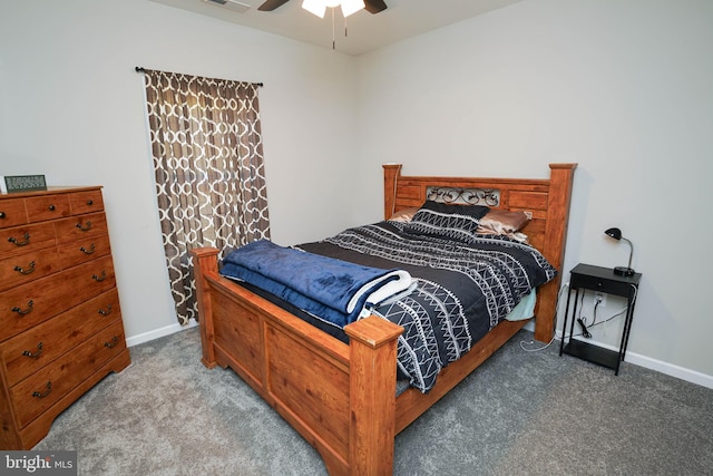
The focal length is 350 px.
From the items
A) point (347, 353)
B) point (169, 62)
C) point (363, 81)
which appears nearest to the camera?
point (347, 353)

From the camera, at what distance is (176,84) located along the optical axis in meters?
2.79

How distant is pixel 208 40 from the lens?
2.96 metres

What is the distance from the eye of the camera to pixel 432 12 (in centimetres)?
294

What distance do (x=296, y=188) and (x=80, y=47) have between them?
6.69 ft

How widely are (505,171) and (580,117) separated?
67 cm

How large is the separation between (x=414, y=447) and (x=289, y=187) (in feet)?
8.96

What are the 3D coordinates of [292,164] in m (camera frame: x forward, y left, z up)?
(3.73, 0.69, 0.79)

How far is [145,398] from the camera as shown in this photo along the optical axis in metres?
2.19

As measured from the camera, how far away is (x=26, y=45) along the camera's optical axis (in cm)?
221

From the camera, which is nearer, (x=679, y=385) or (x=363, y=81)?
(x=679, y=385)

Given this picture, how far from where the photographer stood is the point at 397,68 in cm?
372

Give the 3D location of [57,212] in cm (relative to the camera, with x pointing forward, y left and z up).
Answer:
(196, 169, 14)

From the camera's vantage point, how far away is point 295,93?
364 centimetres

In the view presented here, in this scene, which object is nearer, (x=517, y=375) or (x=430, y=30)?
(x=517, y=375)

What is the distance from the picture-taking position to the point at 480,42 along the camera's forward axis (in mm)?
3037

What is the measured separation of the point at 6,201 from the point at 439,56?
11.1ft

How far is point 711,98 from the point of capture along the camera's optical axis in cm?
210

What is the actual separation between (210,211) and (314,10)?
6.11ft

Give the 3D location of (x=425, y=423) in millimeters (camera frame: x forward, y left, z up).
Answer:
(1957, -386, -1041)

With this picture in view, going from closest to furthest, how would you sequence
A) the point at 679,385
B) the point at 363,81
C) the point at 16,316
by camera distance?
the point at 16,316
the point at 679,385
the point at 363,81

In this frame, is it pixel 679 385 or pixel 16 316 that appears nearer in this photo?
pixel 16 316

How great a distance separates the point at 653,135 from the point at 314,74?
304 centimetres
